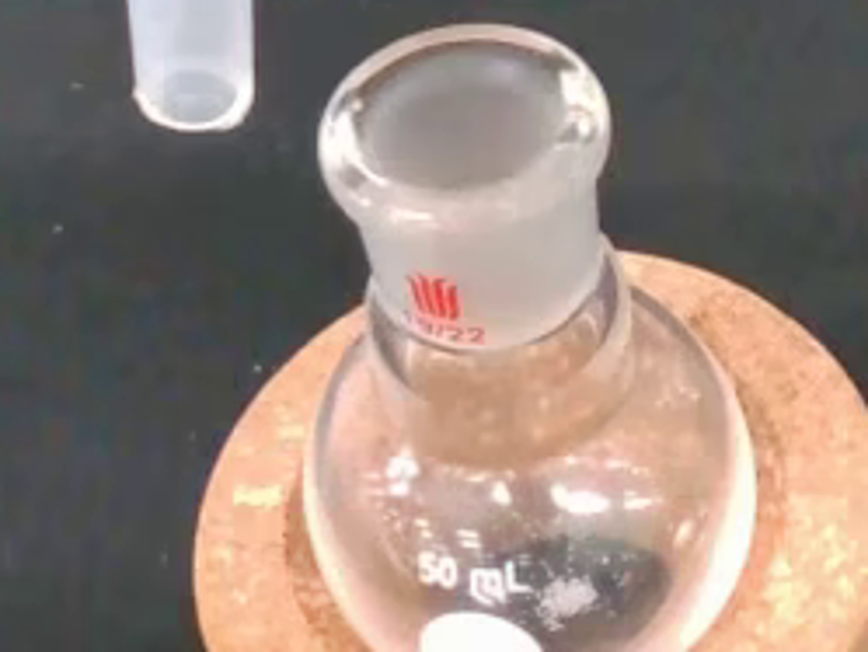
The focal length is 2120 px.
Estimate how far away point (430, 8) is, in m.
0.347
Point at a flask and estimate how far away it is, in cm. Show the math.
Location: (521, 427)
Edge pixels: (332, 373), (726, 373)
Span in the image = 726 − 332 = 394 px
Actual span ≈ 4.2 cm
Depth = focal length × actual span ÷ span in the image = 2120 × 4.2 ÷ 394 = 22.6 cm
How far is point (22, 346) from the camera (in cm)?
31.1
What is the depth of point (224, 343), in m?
0.304
